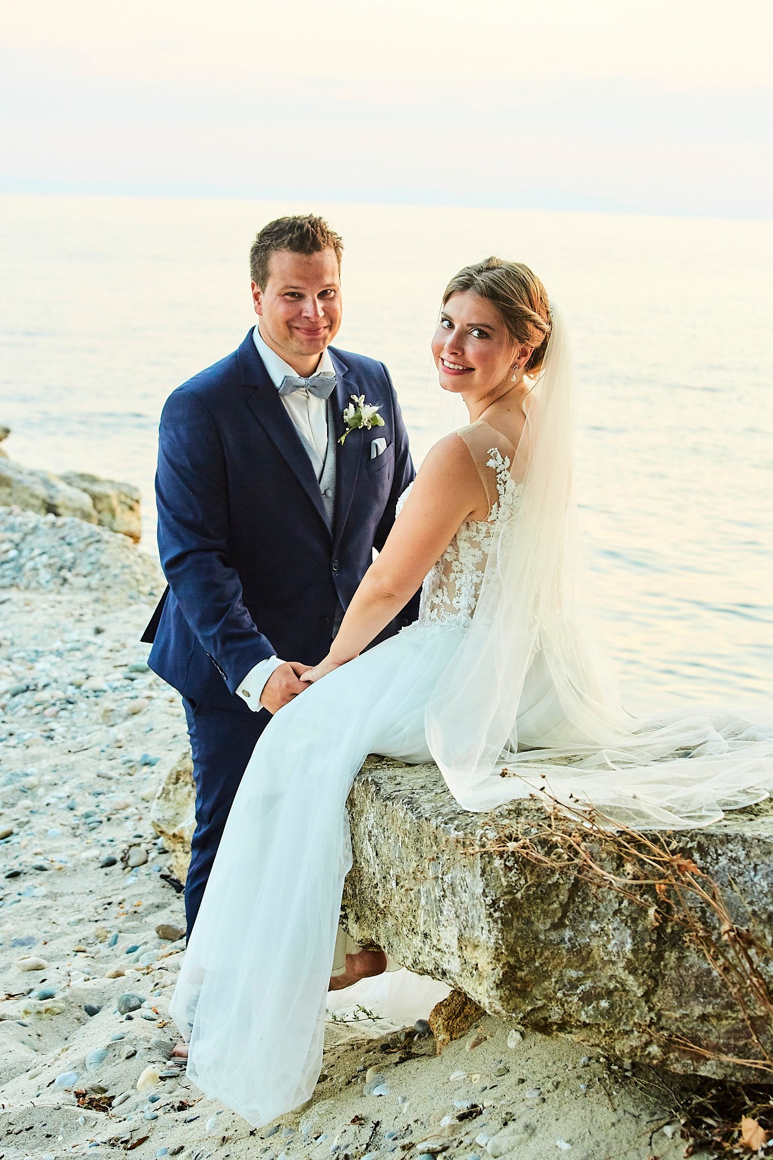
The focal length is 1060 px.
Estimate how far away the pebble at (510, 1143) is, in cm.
258.4
